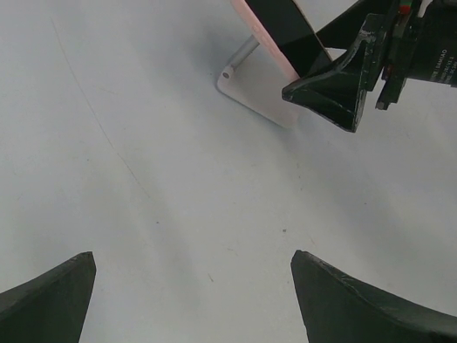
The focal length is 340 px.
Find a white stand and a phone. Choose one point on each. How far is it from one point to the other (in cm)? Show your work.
White stand: pixel (252, 80), depth ≈ 43.6 cm
Phone: pixel (277, 22), depth ≈ 30.9 cm
Offset in the image plane ≈ 0.5 cm
Depth offset = 43.6 − 30.9 = 12.7 cm
Straight-line distance = √(offset in the image plane² + depth offset²) = √(0.5² + 12.7²) = 12.7 cm
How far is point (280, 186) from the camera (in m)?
0.41
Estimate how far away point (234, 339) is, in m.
0.37
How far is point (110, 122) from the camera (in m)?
0.40
